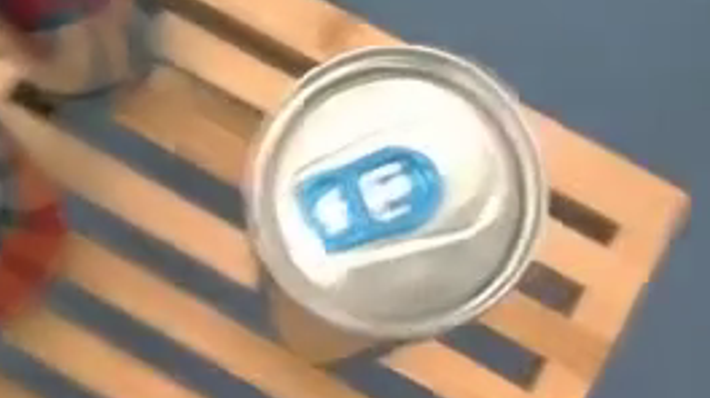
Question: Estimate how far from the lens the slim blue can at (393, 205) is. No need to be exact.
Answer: 14 cm

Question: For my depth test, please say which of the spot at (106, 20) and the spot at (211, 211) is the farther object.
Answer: The spot at (211, 211)

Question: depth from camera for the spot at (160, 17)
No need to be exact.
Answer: 29 cm

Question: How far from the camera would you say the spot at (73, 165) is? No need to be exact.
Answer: 28 cm

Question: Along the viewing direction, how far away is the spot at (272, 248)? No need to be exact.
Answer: 14 cm

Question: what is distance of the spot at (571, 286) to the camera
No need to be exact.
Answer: 30 cm

